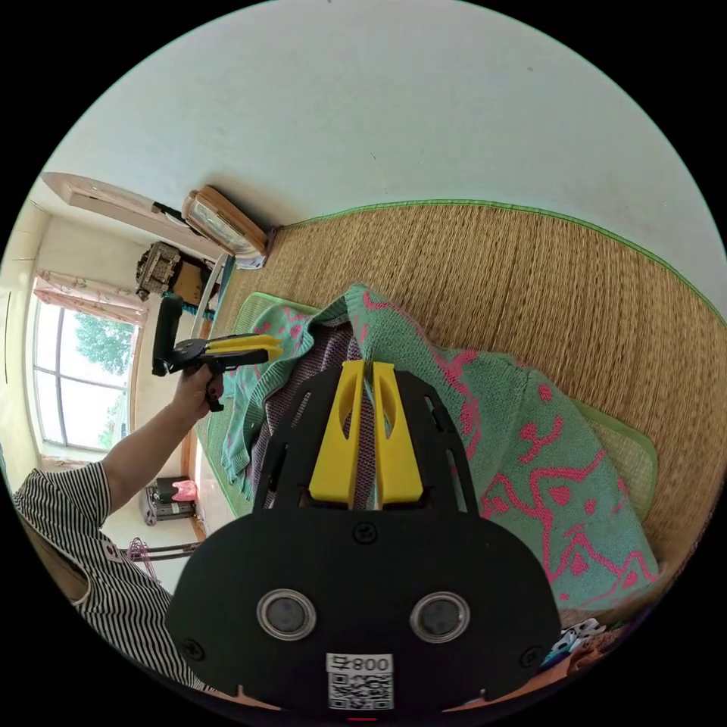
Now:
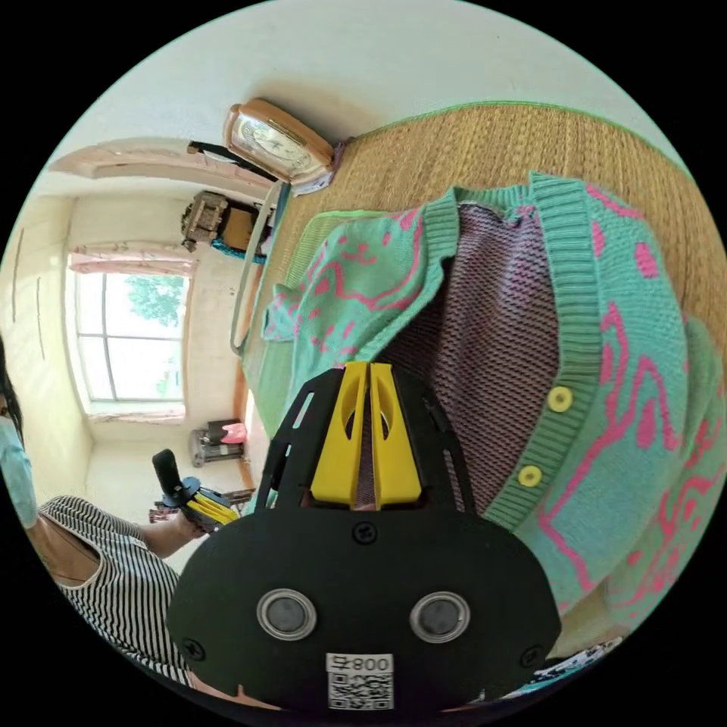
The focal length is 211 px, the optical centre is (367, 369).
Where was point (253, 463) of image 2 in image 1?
[206, 521]
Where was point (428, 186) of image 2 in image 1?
[321, 285]
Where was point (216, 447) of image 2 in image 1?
[167, 505]
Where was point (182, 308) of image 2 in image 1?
[129, 356]
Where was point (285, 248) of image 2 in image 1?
[229, 313]
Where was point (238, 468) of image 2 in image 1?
[191, 526]
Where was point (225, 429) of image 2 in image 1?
[175, 486]
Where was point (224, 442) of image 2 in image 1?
[175, 500]
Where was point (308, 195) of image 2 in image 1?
[247, 271]
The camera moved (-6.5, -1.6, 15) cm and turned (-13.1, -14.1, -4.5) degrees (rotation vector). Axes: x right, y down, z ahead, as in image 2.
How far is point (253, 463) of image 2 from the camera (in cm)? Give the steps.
In image 1: (206, 521)
Lens distortion: too large to triangulate
Estimated depth ≈ 289.8 cm
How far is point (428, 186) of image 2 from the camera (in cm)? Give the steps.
In image 1: (321, 285)
Lens distortion: too large to triangulate
Estimated depth ≈ 21.8 cm
